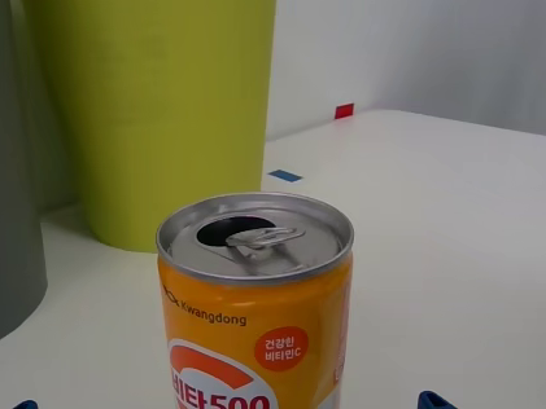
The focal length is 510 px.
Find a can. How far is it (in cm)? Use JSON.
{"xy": [254, 394], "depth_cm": 13.1}
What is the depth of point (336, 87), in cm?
71.1
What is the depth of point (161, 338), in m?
0.315
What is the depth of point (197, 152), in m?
0.371
